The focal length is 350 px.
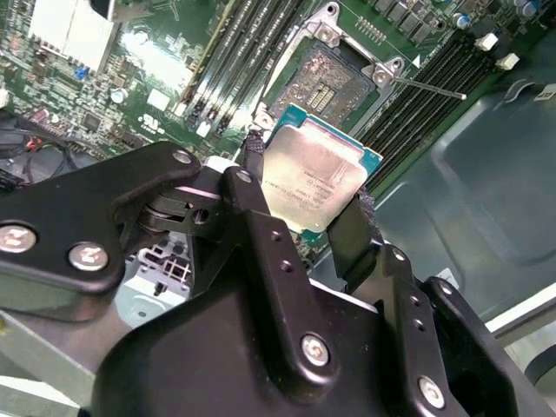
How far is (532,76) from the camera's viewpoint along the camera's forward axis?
20.9 cm

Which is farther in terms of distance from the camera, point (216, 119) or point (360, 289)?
point (216, 119)

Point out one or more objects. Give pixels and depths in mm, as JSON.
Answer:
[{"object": "cpu", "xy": [324, 165], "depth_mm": 139}, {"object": "motherboard", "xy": [129, 105], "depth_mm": 252}]

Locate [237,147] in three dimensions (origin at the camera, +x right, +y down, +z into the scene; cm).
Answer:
(-3.0, -4.6, 26.8)

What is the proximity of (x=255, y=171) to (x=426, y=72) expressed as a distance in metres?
0.165

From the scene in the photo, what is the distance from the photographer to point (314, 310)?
71 mm

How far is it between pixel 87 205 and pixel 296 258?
47mm

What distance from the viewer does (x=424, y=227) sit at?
0.227m

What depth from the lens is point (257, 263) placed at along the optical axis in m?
0.076

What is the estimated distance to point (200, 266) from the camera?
0.339ft

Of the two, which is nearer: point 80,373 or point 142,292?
point 80,373

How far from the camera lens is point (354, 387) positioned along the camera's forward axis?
67 mm

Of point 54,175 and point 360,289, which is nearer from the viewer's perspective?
point 360,289

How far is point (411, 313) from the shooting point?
3.44 inches

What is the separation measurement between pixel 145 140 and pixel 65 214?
21.7cm

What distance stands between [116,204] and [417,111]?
226 millimetres

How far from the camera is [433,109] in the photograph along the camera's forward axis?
0.241 m

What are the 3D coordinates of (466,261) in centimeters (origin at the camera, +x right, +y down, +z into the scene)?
(10.3, 3.0, 18.5)
